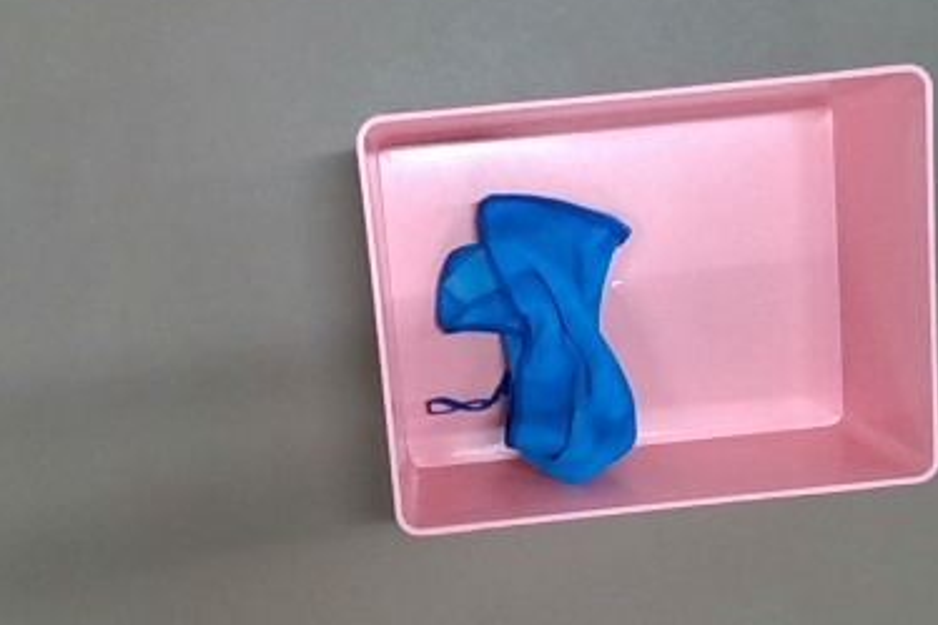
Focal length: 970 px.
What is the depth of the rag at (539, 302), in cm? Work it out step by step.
Actual span ≈ 16.6 cm
Opposite edges: (530, 463), (546, 200)
Apparent span = √((546 − 530)² + (463 − 200)²) = 263 px
Distance from the camera = focal length × actual span / apparent span = 970 × 16.6 / 263 = 61.2 cm
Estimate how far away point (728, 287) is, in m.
0.64
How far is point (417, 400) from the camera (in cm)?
65.2
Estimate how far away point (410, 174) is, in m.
0.63
